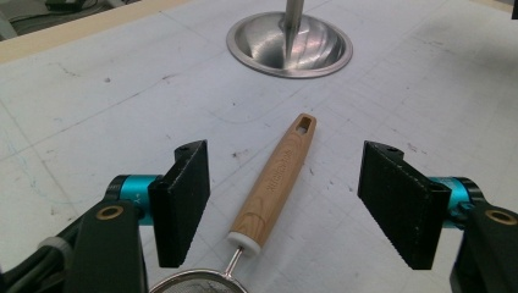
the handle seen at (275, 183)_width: 2 centimetres.
